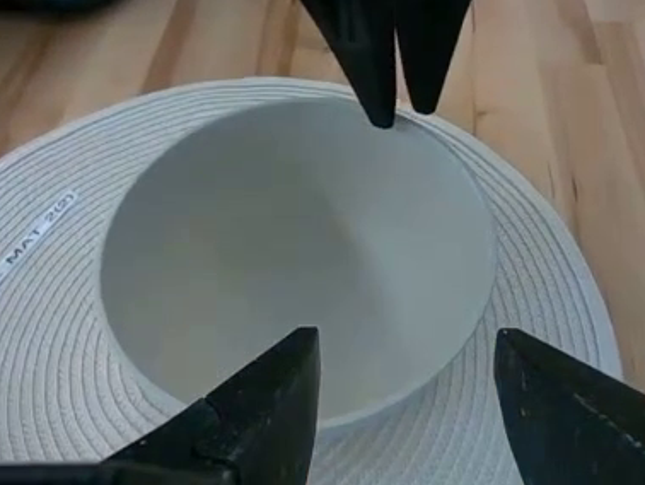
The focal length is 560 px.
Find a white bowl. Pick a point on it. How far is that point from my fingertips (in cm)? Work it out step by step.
Where the fingertips would meet: pixel (409, 351), depth ≈ 11.0 cm
White bowl: pixel (325, 263), depth ≈ 27.2 cm
Forward = object depth − fingertip depth = 27.2 − 11.0 = 16.2 cm
Right of the fingertips ≈ -2.6 cm
Down from the fingertips ≈ -1.5 cm
Straight-line distance = √(forward² + right² + down²) = √(16.2² + (-2.6)² + (-1.5)²) = 16.5 cm
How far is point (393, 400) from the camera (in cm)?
17.4
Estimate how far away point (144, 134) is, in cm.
34.1
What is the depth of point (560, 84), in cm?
35.9
